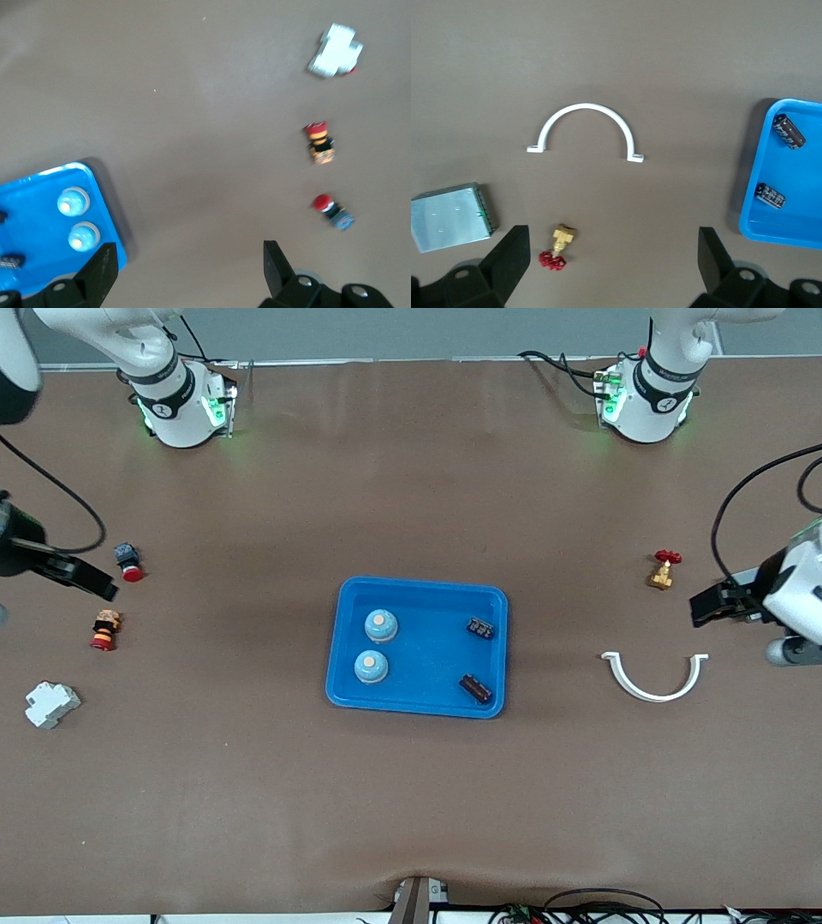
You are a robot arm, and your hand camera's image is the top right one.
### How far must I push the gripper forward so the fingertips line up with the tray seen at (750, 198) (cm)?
33.4 centimetres

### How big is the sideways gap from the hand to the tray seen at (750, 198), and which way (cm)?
21.9 centimetres to the right

